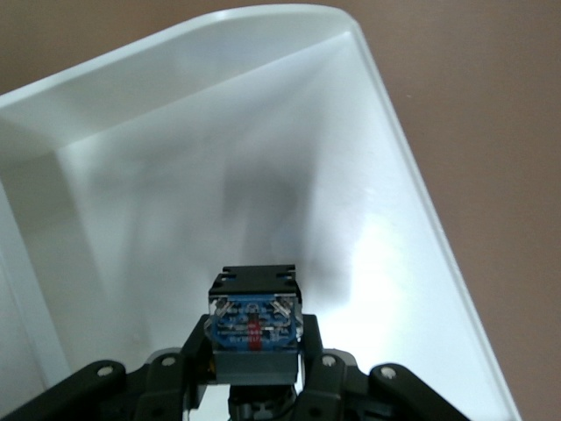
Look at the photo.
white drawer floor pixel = (x=175, y=175)
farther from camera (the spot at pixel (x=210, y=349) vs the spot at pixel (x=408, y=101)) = spot at pixel (x=408, y=101)
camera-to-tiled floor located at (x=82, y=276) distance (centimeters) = no tiled floor in view
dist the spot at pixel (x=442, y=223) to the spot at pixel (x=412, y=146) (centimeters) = 6.4
